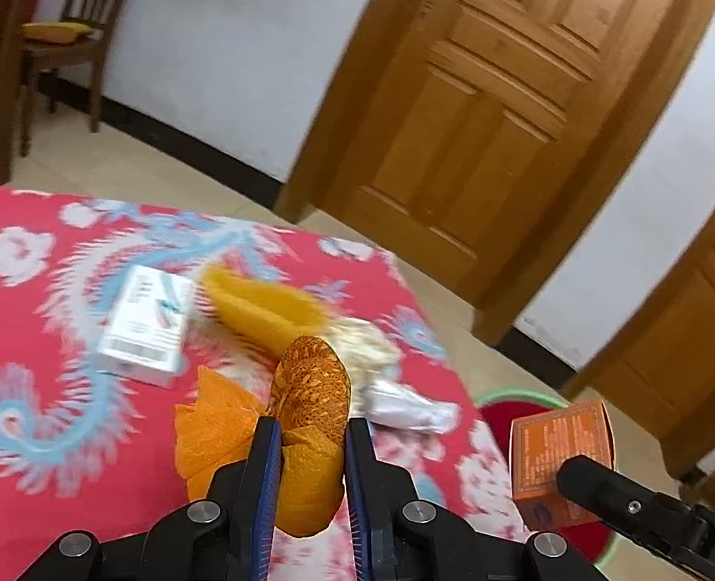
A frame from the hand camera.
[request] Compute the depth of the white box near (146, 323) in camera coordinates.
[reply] about 0.251 m
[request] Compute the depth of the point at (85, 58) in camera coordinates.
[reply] about 1.216 m
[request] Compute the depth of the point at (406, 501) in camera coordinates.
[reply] about 0.080 m
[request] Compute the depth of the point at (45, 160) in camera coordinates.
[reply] about 1.240 m
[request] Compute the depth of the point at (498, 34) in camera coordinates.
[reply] about 1.255 m
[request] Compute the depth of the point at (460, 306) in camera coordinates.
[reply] about 1.704 m
